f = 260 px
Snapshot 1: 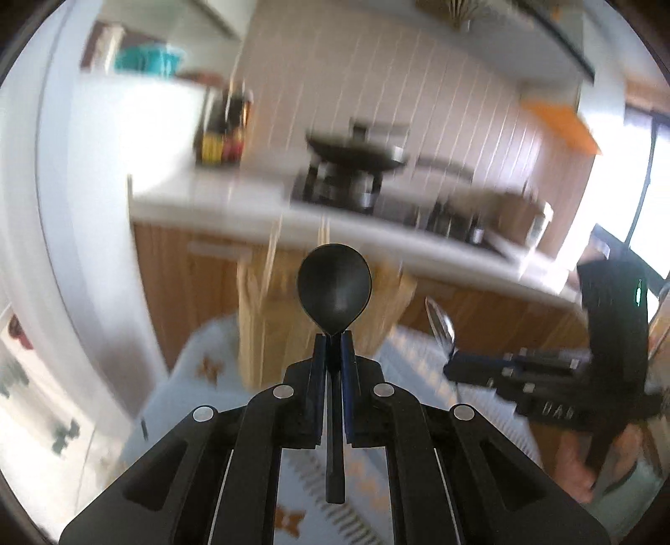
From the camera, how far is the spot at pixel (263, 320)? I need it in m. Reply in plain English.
The estimated depth of the spot at pixel (263, 320) from the camera is 0.209 m.
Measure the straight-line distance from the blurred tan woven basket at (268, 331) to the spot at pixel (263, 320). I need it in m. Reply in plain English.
From the blurred tan woven basket at (268, 331) to the spot at pixel (263, 320) it is 0.017 m.
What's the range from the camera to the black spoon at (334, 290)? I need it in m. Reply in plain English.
The camera sees the black spoon at (334, 290) at a depth of 0.116 m.
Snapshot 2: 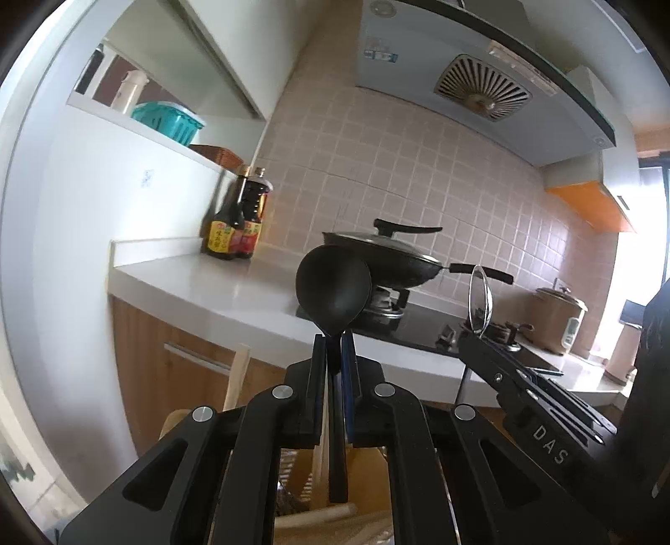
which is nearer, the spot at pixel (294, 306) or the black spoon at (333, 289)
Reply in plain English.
Checking the spot at pixel (294, 306) against the black spoon at (333, 289), the one with less depth is the black spoon at (333, 289).
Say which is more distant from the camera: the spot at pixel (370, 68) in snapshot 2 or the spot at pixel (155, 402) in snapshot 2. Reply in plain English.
Comparing the spot at pixel (155, 402) in snapshot 2 and the spot at pixel (370, 68) in snapshot 2, the more distant object is the spot at pixel (370, 68) in snapshot 2.
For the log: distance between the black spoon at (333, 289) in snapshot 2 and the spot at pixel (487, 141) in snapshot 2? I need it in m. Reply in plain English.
Measured in 3D, the distance from the black spoon at (333, 289) in snapshot 2 to the spot at pixel (487, 141) in snapshot 2 is 1.114 m.
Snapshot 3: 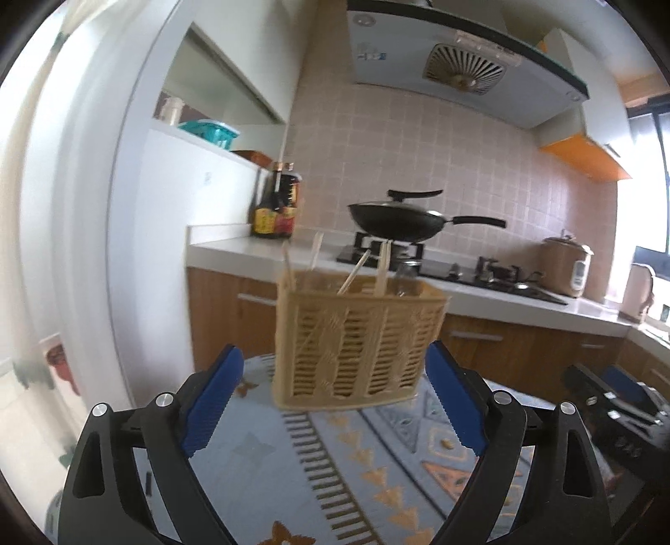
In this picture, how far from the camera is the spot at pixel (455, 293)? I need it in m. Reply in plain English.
From the look of it, the spot at pixel (455, 293) is 0.488 m from the camera.
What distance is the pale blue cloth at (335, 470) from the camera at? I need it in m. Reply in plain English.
The pale blue cloth at (335, 470) lies at roughly 0.186 m from the camera.
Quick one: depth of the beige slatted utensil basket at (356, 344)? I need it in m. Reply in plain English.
From where the picture was taken, the beige slatted utensil basket at (356, 344) is about 0.249 m away.
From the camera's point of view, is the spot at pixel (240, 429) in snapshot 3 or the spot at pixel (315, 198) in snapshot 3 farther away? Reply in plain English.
Of the spot at pixel (315, 198) in snapshot 3 and the spot at pixel (240, 429) in snapshot 3, the more remote from the camera is the spot at pixel (315, 198) in snapshot 3.
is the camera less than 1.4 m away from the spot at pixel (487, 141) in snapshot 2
yes
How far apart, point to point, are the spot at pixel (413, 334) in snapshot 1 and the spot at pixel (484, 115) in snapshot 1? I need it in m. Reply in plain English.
The distance from the spot at pixel (413, 334) in snapshot 1 to the spot at pixel (484, 115) in snapshot 1 is 1.054 m.
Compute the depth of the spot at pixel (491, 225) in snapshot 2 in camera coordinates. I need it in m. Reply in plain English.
The spot at pixel (491, 225) in snapshot 2 is at a depth of 0.885 m.
